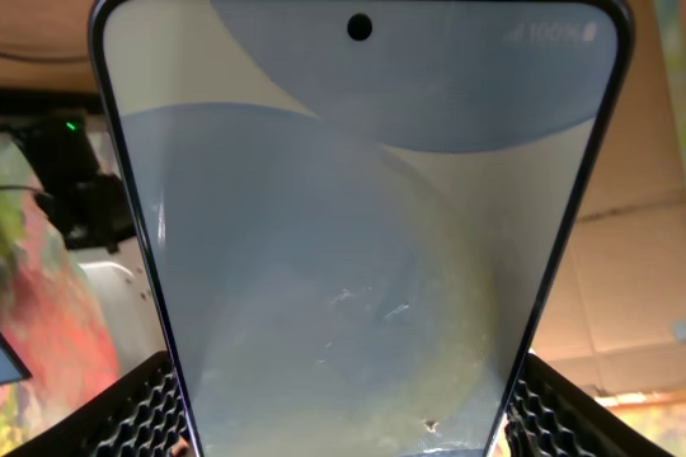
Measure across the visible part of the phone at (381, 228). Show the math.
True size: about 7.3 cm
Opposite edges: (137, 228), (569, 228)
Size in pixels = 569 - 137 = 432 px
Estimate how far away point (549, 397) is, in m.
0.077
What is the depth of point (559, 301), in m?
0.875
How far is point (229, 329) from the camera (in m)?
0.081
